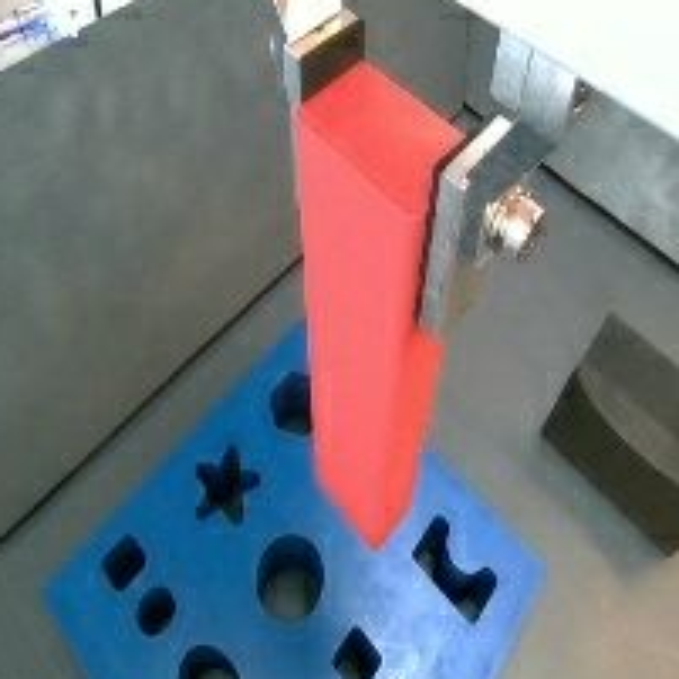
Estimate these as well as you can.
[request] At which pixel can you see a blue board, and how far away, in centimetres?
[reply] 258,417, 38.3 cm
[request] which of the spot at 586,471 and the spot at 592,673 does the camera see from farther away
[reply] spot at 586,471
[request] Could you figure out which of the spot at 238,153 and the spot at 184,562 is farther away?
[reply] spot at 238,153
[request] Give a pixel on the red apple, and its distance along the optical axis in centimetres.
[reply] Not found.
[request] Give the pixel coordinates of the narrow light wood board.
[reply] No narrow light wood board visible.
